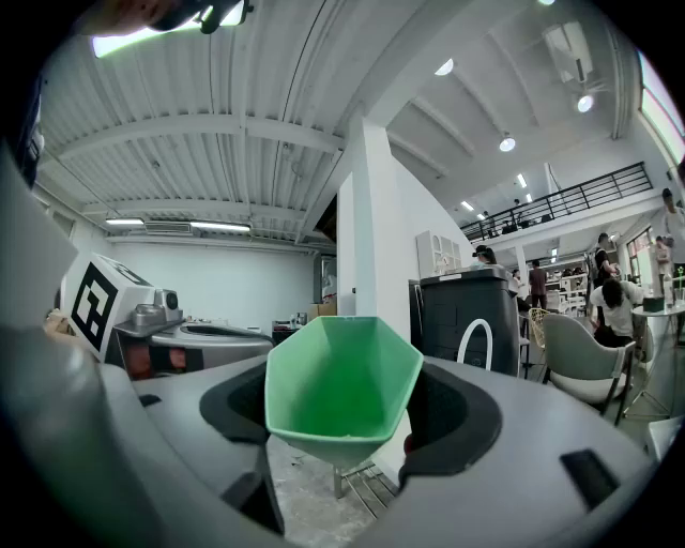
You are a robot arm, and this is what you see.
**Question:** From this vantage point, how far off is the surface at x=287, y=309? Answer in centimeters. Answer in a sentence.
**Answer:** From where the picture was taken, the surface at x=287, y=309 is about 395.2 cm away.

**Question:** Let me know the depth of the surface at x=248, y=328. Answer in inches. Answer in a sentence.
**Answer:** The camera is separated from the surface at x=248, y=328 by 139.2 in.

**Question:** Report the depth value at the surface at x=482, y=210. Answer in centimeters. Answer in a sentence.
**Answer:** The surface at x=482, y=210 is at a depth of 483.0 cm.

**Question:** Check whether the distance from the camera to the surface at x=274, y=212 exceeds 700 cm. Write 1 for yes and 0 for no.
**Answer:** 0

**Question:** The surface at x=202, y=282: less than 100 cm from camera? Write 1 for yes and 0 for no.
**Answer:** 0

